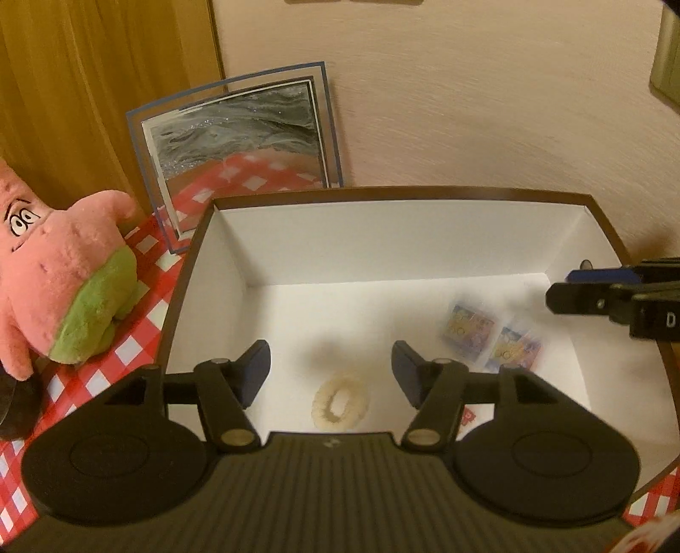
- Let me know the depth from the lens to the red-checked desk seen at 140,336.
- 11 inches.
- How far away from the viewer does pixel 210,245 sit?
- 9 inches.
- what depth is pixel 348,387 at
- 10 inches.
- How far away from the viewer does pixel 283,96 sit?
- 12 inches.
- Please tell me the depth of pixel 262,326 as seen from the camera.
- 11 inches.
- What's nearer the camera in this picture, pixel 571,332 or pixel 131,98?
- Pixel 571,332.
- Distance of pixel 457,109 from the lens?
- 10 inches.
